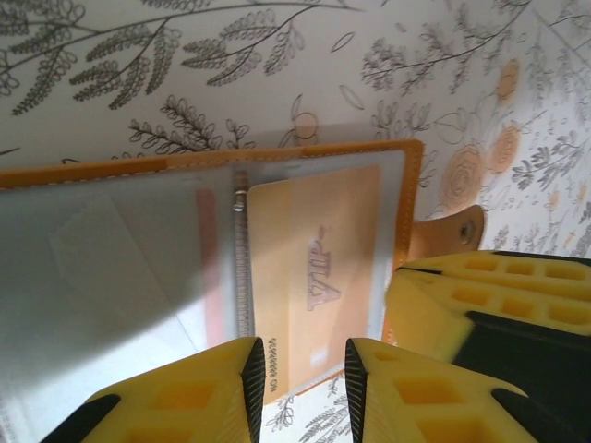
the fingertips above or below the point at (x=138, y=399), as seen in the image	above
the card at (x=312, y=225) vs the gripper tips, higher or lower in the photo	higher
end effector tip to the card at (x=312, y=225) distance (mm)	42
